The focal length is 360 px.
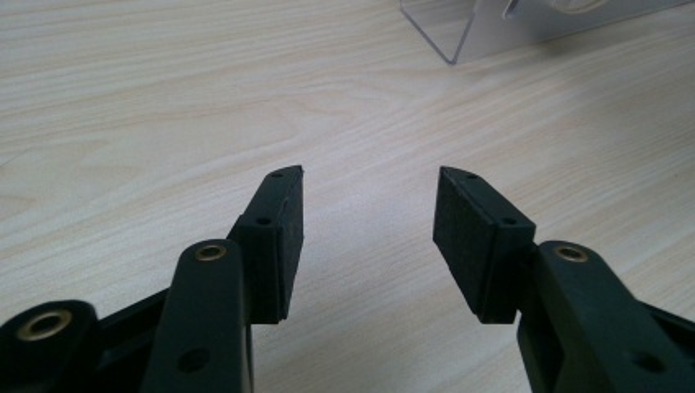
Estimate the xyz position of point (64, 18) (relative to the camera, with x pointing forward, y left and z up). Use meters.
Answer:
(0.205, 0.164, 0.103)

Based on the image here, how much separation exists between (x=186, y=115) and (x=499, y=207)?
0.512 ft

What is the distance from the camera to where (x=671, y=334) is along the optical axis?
0.207 feet

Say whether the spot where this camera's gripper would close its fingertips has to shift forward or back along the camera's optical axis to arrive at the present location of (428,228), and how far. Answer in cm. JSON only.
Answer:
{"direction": "forward", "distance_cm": 4.9}

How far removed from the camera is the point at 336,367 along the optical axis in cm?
12.7

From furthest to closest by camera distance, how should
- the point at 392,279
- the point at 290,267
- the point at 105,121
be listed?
the point at 105,121 → the point at 392,279 → the point at 290,267

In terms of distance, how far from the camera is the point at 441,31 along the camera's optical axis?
23.3 centimetres

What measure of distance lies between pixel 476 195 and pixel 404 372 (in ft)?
0.25

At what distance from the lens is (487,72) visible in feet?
0.72

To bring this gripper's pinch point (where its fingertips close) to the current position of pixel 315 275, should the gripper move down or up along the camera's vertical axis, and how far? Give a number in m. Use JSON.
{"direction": "down", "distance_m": 0.030}

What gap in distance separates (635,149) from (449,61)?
11.7cm

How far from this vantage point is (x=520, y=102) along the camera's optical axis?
0.689 feet

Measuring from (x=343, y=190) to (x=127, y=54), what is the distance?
5.72 inches

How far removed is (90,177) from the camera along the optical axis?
155mm

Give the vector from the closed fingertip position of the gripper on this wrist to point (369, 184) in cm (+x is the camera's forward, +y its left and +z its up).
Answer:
(5.8, -0.1, 0.8)

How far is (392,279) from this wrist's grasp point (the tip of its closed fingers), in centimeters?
4.8

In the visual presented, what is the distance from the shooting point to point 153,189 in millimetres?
156

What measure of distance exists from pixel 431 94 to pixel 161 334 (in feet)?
0.62

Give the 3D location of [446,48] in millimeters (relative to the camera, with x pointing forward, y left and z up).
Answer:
(225, -63, 94)

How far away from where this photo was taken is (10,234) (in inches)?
5.47

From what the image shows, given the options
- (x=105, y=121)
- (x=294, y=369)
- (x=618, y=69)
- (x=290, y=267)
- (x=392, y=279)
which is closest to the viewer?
(x=290, y=267)

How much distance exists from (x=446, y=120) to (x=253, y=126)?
0.10 meters

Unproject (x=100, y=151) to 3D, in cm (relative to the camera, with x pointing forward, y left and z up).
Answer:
(16.2, 11.3, 2.1)

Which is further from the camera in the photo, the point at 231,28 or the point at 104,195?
the point at 231,28

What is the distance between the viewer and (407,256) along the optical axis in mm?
152

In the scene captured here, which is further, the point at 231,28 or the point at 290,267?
the point at 231,28
